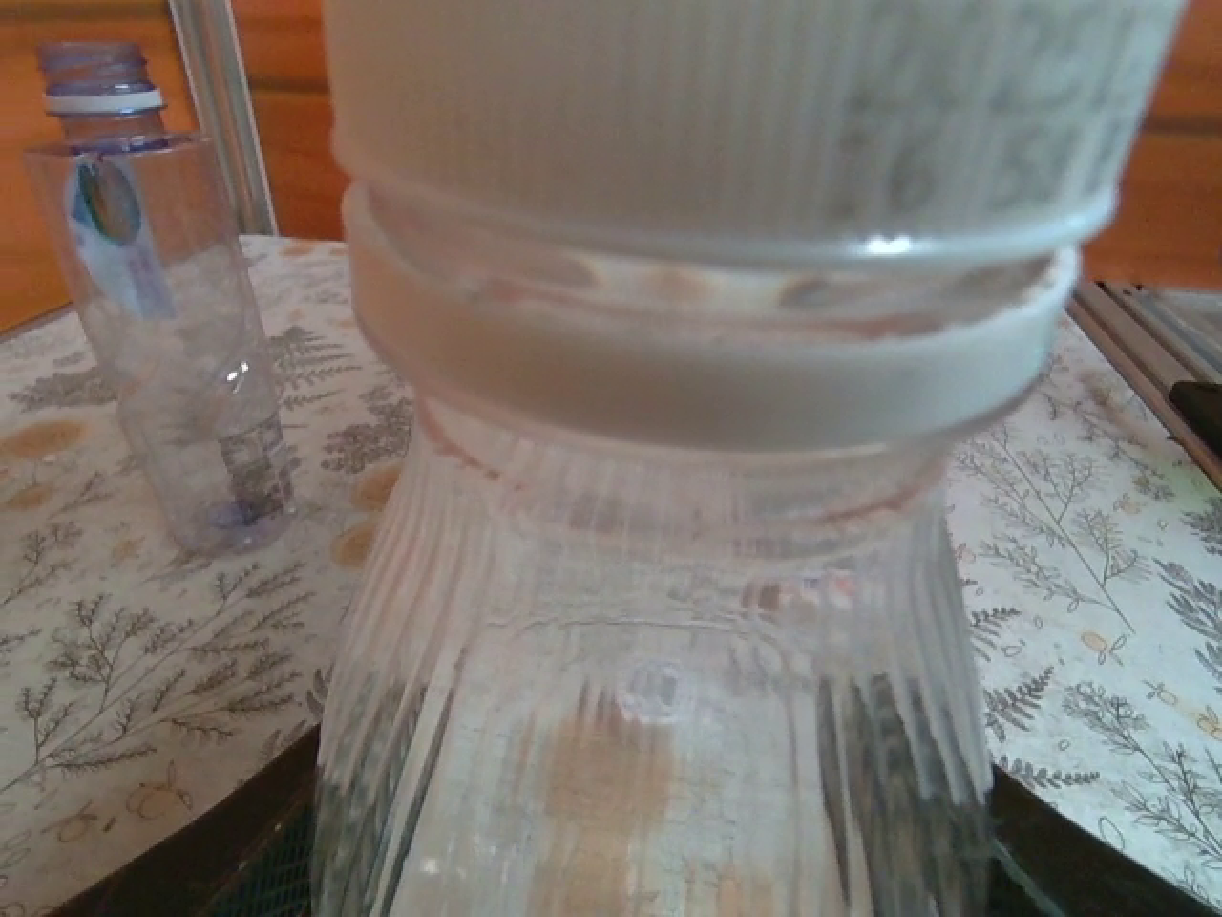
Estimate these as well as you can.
<question>How long is the plain bluish bottle @ [138, 209] in actual size?</question>
<answer>0.179 m</answer>
<question>So how far away from us is the plain bluish bottle @ [138, 209] in this picture?</question>
<answer>0.231 m</answer>
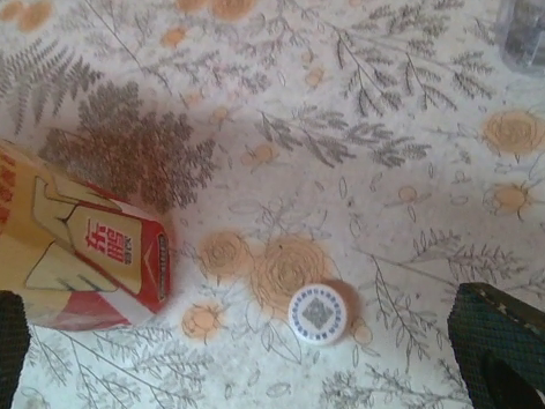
<question>So how far away from us is the white bottle cap @ [316, 313] in this picture?</question>
<answer>0.219 m</answer>
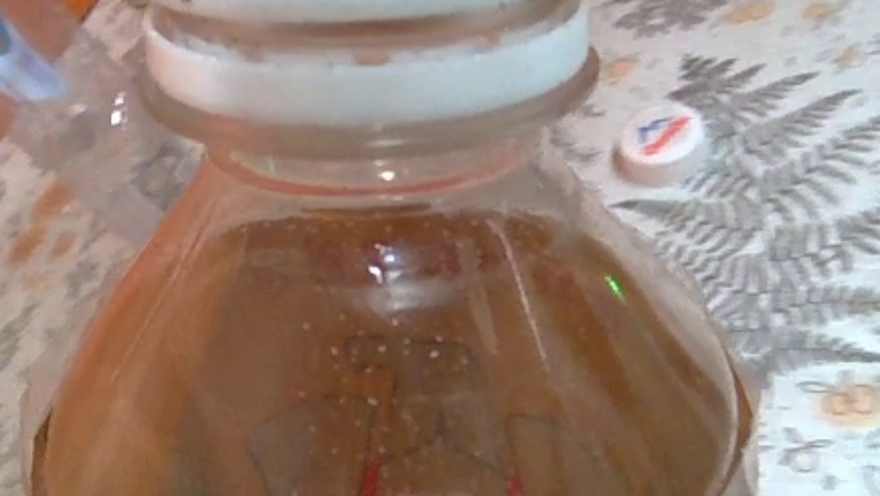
<question>So how far away from us is the cap @ [664, 136] in this picture?</question>
<answer>0.291 m</answer>
